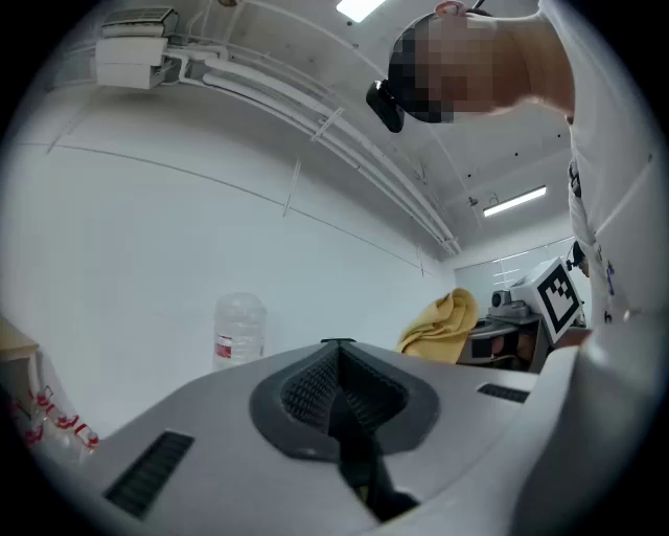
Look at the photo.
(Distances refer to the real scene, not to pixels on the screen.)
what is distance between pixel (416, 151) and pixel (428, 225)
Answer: Estimated: 1.21 metres.
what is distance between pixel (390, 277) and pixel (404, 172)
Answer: Estimated: 1.51 metres.
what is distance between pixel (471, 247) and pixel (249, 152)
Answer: Estimated: 4.49 metres.
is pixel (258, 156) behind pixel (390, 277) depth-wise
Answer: no
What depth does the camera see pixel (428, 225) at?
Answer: Depth: 2.29 metres.
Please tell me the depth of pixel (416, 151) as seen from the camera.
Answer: Depth: 2.00 metres.
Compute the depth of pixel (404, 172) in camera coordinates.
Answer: Somewhere near 1.93 metres.
